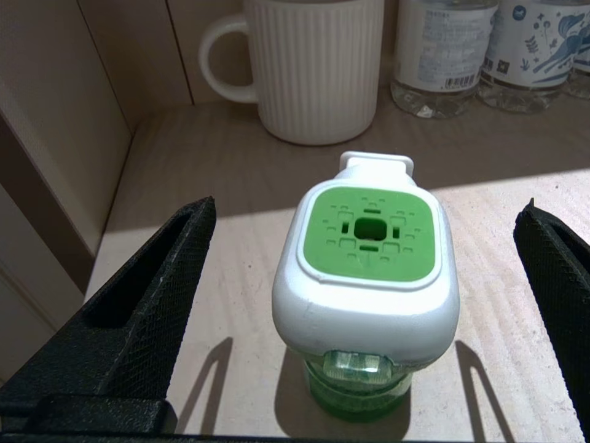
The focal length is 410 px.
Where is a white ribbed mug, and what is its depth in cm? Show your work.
Pixel: (314, 68)
Endpoints: (201, 72), (379, 72)
Apparent size = 379 - 201 = 178 px
Actual size ~ 12.0 cm
Depth = focal length * actual size / apparent size = 410 * 12.0 / 178 = 27.6 cm
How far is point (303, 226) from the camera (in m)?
0.11
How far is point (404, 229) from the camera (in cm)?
11.0
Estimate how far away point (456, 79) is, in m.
0.29
